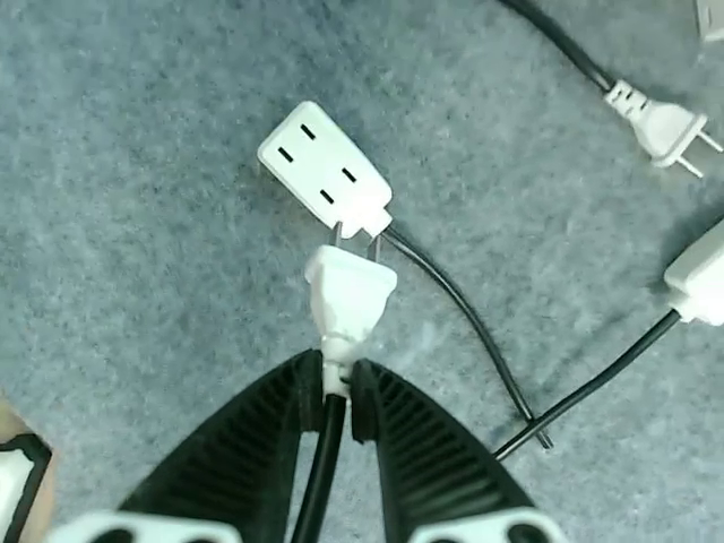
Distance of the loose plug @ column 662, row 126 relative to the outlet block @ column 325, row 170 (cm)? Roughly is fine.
Looks like 13 centimetres.
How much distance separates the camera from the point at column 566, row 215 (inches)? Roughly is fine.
The point at column 566, row 215 sits about 9 inches away.
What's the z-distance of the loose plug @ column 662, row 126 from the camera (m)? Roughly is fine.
Estimated at 0.20 metres.
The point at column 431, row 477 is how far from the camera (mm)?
The point at column 431, row 477 sits about 87 millimetres away.
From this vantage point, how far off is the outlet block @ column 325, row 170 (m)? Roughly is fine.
It's roughly 0.19 metres from the lens.
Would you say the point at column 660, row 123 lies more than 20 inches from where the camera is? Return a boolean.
False
